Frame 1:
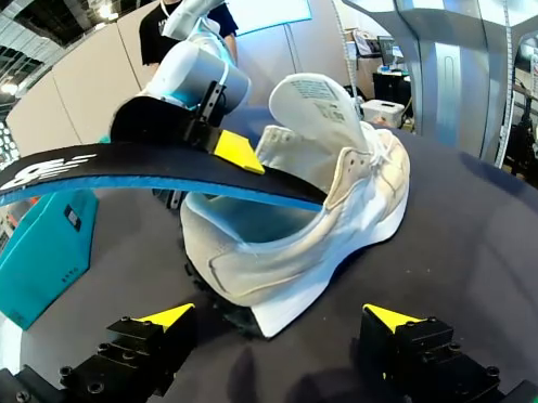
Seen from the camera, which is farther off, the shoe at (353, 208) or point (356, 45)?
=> point (356, 45)
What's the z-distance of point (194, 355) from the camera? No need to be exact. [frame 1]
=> ~17 centimeters
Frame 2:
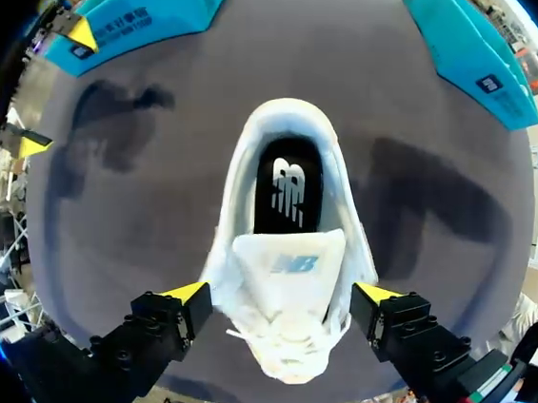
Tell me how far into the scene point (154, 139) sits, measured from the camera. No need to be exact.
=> ~22 centimeters
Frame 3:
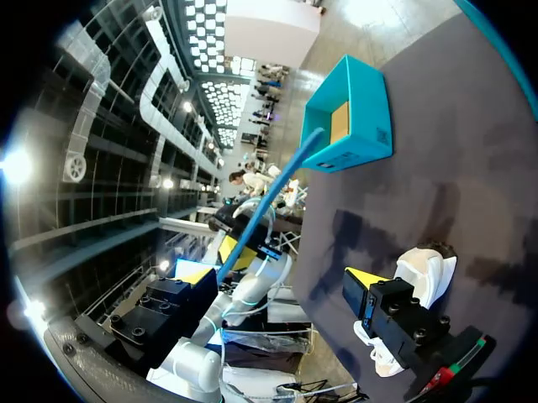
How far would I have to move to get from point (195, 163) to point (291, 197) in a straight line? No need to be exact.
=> ~621 centimeters
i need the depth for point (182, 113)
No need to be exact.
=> ~560 centimeters
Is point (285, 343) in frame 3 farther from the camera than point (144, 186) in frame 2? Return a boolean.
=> true
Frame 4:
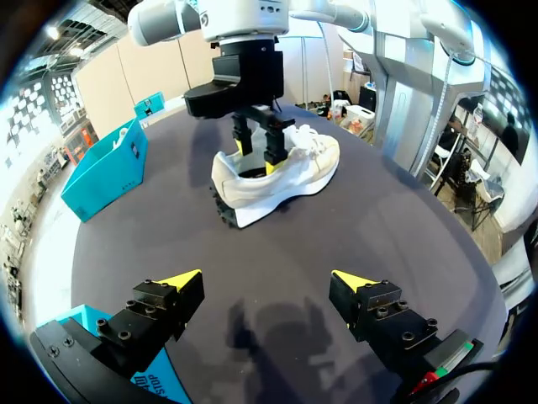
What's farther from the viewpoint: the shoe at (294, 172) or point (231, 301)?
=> the shoe at (294, 172)
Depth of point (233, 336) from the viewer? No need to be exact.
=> ~19 centimeters
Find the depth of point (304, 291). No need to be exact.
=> ~23 centimeters
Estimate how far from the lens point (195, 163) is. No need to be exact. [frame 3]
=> ~698 centimeters
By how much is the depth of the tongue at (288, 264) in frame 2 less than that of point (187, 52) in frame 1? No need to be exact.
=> 14 centimeters
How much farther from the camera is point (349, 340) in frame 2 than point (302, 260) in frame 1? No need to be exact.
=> 6 centimeters
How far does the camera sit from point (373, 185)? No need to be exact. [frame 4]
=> ~34 centimeters
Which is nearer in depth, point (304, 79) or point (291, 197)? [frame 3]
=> point (291, 197)
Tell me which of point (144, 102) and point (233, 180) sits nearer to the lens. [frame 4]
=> point (233, 180)
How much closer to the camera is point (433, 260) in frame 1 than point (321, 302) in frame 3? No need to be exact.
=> 43 centimeters
